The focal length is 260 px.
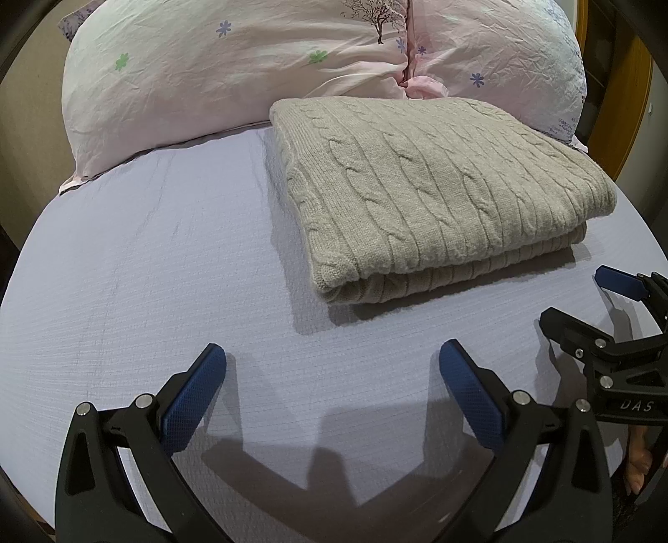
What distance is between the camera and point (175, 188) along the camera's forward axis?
18.2 centimetres

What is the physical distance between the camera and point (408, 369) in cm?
10.9

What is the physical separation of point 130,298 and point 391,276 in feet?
0.496

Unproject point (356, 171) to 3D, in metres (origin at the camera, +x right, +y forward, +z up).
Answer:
(0.013, 0.117, 0.052)

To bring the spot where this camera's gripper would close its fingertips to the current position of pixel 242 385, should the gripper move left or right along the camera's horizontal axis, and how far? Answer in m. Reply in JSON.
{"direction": "left", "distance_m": 0.038}

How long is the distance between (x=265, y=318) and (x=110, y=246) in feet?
0.491

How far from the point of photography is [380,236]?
0.329 ft

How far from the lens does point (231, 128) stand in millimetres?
242

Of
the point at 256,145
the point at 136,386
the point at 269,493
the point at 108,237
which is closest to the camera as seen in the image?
the point at 269,493

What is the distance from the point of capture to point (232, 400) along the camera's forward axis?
0.099 metres

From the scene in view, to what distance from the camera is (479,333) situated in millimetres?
118

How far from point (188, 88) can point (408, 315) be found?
290 mm

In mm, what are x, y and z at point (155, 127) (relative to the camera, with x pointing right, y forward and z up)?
(-195, 203, 170)

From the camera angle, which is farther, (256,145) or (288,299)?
(256,145)

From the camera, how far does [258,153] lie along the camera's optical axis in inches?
8.11

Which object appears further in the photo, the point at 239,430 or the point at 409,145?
the point at 409,145

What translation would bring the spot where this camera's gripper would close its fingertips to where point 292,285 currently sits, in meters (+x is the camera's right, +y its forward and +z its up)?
(-0.019, 0.002, 0.032)

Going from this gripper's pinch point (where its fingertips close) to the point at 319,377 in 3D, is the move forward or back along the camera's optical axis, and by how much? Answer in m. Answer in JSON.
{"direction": "back", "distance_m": 0.023}

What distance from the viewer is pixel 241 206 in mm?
166

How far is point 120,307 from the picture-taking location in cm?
12.1

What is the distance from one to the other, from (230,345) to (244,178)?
0.131m

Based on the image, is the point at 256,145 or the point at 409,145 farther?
the point at 256,145

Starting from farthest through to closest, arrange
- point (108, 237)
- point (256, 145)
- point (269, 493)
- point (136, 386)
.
point (256, 145)
point (108, 237)
point (136, 386)
point (269, 493)

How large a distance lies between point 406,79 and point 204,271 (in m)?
0.354

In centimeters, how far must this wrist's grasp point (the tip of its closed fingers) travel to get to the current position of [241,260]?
6.8

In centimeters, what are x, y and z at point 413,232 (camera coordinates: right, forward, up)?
(3.5, 10.3, 1.9)

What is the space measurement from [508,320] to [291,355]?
0.120 metres
